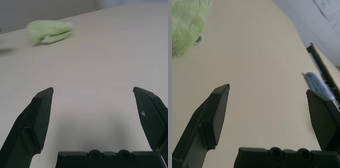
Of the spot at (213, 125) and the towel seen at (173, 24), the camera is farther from the towel seen at (173, 24).
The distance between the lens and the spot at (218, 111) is 96 millimeters.
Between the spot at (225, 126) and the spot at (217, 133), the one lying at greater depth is the spot at (225, 126).
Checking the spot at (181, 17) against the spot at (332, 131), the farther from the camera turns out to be the spot at (181, 17).
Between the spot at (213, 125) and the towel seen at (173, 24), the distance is 136 millimeters.
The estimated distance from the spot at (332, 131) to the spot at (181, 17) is 195 millimeters.
